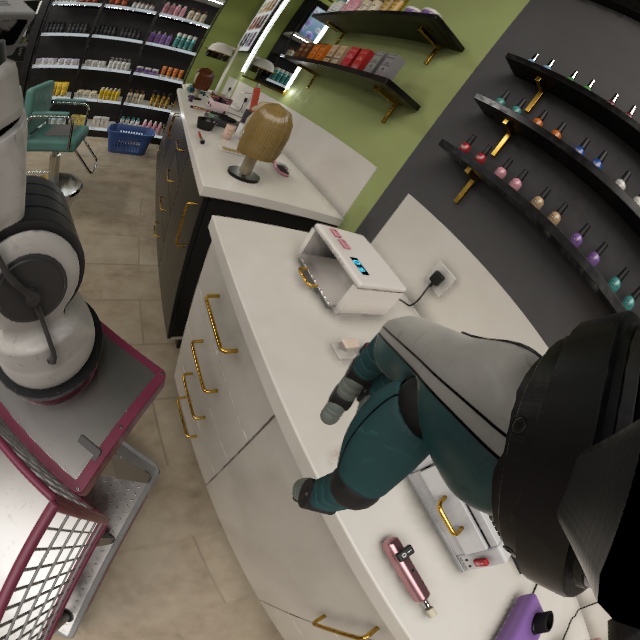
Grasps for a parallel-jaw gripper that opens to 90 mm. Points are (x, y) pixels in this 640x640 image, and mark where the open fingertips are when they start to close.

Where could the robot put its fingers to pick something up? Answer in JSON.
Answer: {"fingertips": [[388, 586], [422, 573]]}

